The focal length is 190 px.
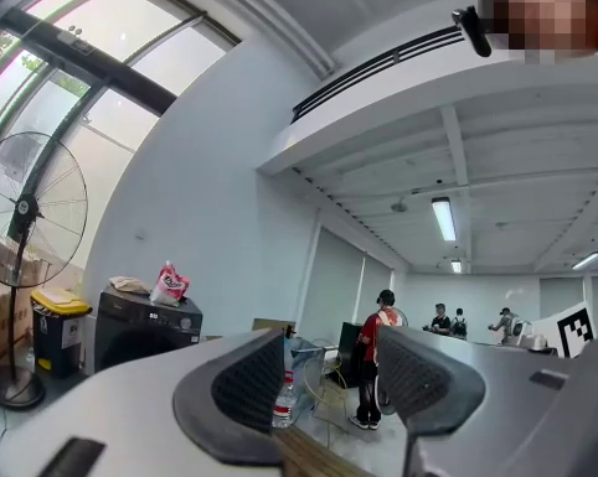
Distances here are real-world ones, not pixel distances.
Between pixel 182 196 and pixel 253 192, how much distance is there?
773 mm

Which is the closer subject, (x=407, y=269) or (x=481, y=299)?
(x=481, y=299)

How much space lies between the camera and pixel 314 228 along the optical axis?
2.799 meters

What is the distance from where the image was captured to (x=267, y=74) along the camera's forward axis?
2.256 meters

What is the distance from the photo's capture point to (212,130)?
184.5 centimetres

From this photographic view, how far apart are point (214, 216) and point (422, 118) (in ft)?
6.996

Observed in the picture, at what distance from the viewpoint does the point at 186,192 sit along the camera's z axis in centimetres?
170.7

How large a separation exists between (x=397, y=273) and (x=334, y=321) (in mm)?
2965

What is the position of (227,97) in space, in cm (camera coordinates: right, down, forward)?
(-91.3, -167.7, 192.2)

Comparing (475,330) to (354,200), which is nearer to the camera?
(354,200)

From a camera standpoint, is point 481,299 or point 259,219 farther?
point 481,299

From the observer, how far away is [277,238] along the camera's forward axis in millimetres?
2363

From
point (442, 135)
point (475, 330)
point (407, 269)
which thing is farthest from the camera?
point (407, 269)

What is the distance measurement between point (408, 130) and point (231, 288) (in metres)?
2.333

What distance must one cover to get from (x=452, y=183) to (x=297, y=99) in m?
2.600

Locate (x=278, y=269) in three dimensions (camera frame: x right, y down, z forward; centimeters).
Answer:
(-26.2, 39.0, 235.9)

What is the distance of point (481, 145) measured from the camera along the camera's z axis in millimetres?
1089

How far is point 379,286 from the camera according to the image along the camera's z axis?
4.399m

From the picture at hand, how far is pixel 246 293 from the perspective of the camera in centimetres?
206.2

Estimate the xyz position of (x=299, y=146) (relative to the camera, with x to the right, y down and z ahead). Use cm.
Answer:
(-1.3, -85.9, 165.9)

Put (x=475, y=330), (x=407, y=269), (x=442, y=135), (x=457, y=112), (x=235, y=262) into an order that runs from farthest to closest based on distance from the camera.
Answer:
(x=407, y=269)
(x=475, y=330)
(x=235, y=262)
(x=442, y=135)
(x=457, y=112)

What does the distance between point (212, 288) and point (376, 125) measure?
206.8 cm

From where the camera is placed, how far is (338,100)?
137.3cm
